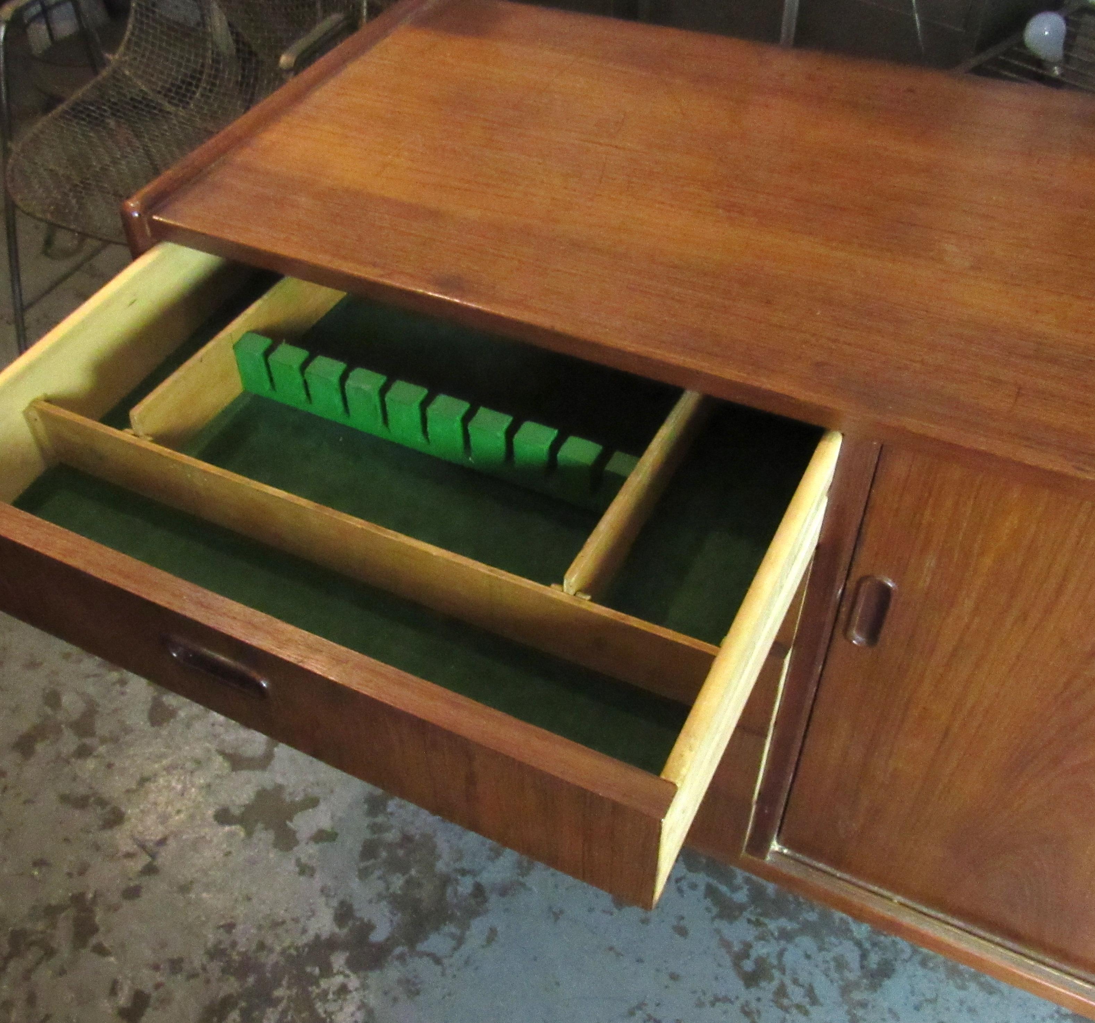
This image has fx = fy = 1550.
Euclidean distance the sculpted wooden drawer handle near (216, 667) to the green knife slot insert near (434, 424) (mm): 210
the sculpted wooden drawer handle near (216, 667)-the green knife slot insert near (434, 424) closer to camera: sculpted wooden drawer handle
